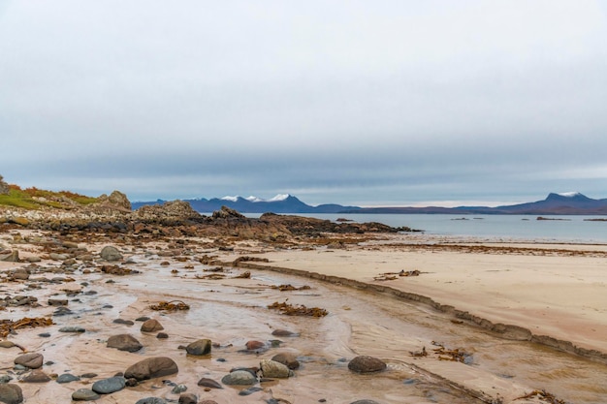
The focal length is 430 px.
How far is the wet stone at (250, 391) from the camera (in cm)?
529.9
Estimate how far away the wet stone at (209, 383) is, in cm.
543.4
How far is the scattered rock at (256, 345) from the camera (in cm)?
716.0
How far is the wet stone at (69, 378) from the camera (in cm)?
548.8
